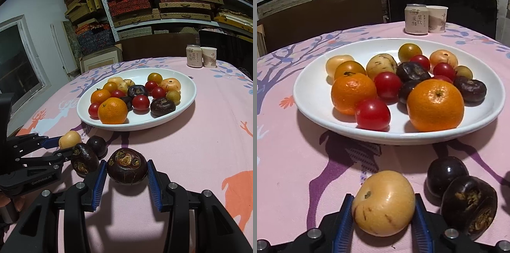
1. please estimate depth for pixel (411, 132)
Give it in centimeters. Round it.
17cm
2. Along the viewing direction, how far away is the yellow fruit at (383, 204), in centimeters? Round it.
9cm
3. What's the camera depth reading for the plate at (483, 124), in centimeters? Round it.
13cm
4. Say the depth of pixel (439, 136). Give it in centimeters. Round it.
12cm
